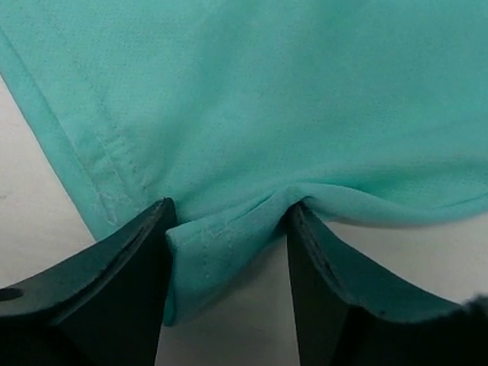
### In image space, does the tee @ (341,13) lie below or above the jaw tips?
above

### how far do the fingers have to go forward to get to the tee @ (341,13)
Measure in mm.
49 millimetres

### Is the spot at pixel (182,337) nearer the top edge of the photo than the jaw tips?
no

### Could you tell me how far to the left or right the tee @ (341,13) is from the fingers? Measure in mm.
right: 36 millimetres

